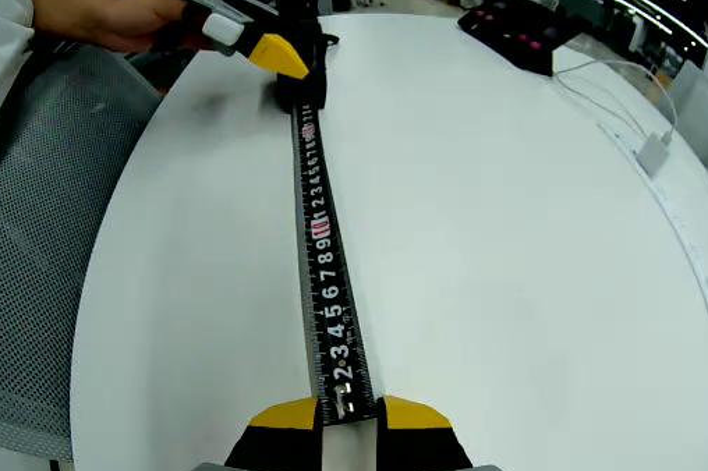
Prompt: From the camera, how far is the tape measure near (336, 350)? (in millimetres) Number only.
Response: 128

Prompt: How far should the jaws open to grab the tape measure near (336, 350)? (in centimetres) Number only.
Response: 2.4

